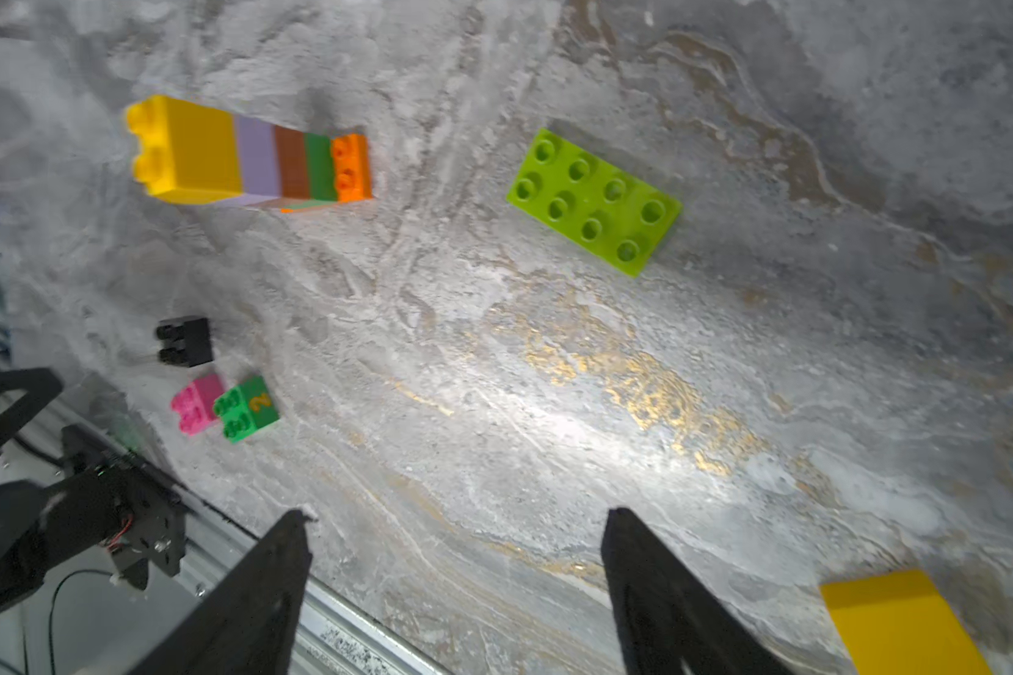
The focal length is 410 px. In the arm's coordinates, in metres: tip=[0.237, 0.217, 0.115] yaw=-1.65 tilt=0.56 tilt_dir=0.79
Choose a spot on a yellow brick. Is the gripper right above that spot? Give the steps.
Yellow brick: pixel (904, 635)
Where the gripper would land: (563, 391)
Offset right in the picture ≈ 0.116 m
Offset up in the picture ≈ -0.054 m
Picture right, in the arm's axes = (cos(yaw), sin(yaw)) = (cos(-1.65), sin(-1.65)) = (-0.079, -0.997)
Picture up, in the arm's axes = (-sin(yaw), cos(yaw)) = (0.997, -0.079)
Move = offset right × picture right + offset up × picture up = 0.116 × (-0.079, -0.997) + (-0.054) × (0.997, -0.079) = (-0.063, -0.111) m
New position = tip + move = (0.237, 0.217) + (-0.063, -0.111) = (0.174, 0.106) m
Distance to move = √((-0.063)² + (-0.111)²) = 0.128 m
Lined up (within 0.02 m)? 0.128 ≥ 0.02, so no
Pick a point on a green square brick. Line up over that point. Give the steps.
Green square brick: pixel (598, 205)
Where the gripper would land: (563, 391)
Offset right in the picture ≈ 0.014 m
Offset up in the picture ≈ 0.078 m
Picture right, in the arm's axes = (cos(yaw), sin(yaw)) = (cos(-1.65), sin(-1.65)) = (-0.079, -0.997)
Picture up, in the arm's axes = (-sin(yaw), cos(yaw)) = (0.997, -0.079)
Move = offset right × picture right + offset up × picture up = 0.014 × (-0.079, -0.997) + 0.078 × (0.997, -0.079) = (0.077, -0.020) m
New position = tip + move = (0.237, 0.217) + (0.077, -0.020) = (0.314, 0.197) m
Distance to move = √(0.077² + (-0.020)²) = 0.080 m
Already lined up (within 0.02 m)? 0.080 ≥ 0.02, so no
